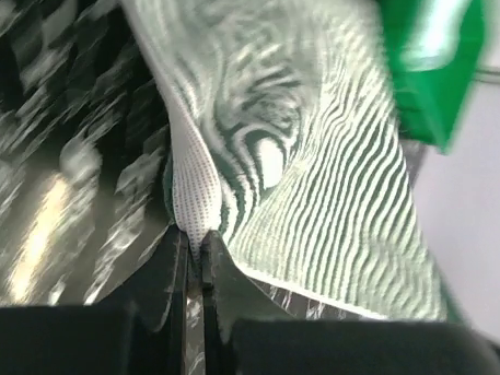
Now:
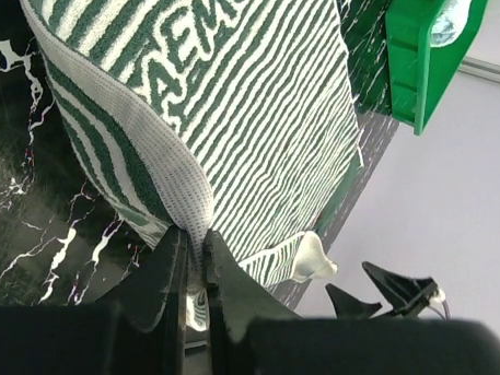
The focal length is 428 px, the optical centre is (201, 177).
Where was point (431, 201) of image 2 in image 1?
[478, 220]
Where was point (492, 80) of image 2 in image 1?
out of view
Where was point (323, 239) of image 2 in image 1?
hidden
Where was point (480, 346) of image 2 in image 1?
on the gripper
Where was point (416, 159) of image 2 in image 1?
[454, 178]
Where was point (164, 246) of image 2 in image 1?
on the gripper
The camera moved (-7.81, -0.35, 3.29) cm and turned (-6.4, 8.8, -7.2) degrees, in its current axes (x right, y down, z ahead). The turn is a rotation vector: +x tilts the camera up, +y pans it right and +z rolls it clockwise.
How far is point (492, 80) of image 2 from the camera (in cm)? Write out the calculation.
Same point in image 1: out of view, so can't triangulate
Depth by eye ≈ 93.1 cm
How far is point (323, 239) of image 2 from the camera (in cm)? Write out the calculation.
Same point in image 1: hidden, so can't triangulate
Depth by eye ≈ 83.2 cm
